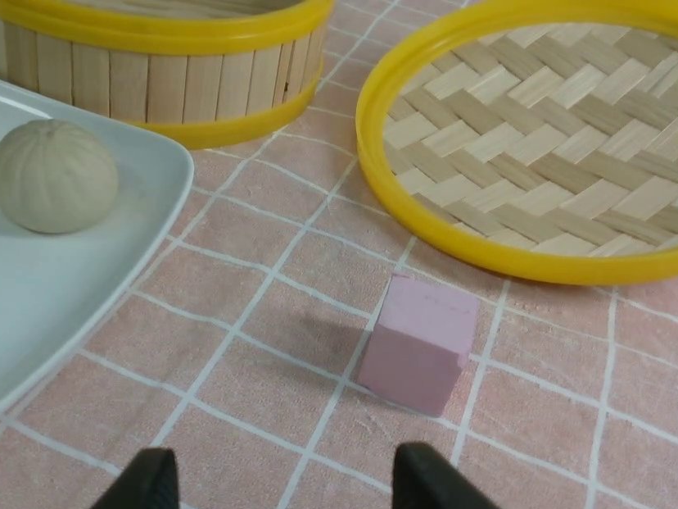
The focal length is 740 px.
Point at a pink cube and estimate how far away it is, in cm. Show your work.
Location: (422, 337)
Edges: (400, 404), (439, 286)
Size in pixels = sqrt((439 - 400)**2 + (404 - 286)**2) = 124 px
Physical size ~ 4.8 cm
Depth = focal length * physical size / size in pixels = 740 * 4.8 / 124 = 28.6 cm
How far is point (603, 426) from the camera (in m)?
0.293
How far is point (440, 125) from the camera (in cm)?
42.6
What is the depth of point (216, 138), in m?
0.401
